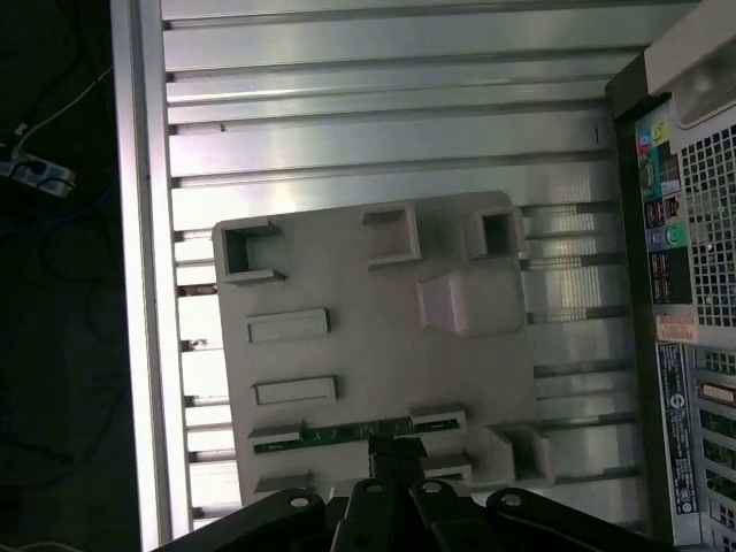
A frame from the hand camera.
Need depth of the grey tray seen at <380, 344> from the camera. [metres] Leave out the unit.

0.324

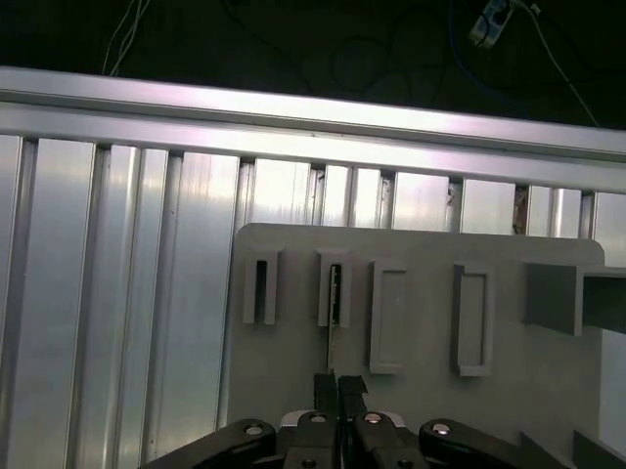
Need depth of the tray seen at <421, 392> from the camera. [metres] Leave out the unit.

0.211

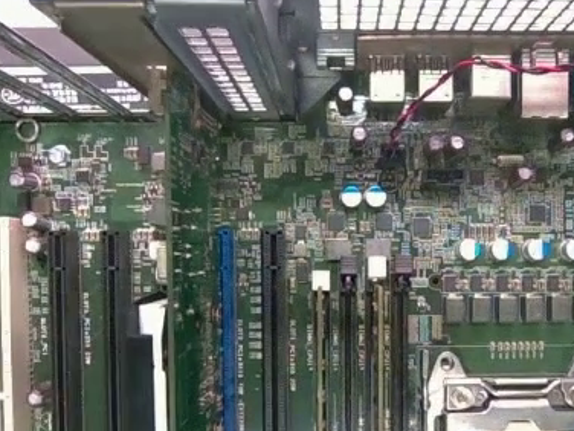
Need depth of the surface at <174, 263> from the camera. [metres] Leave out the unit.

0.172

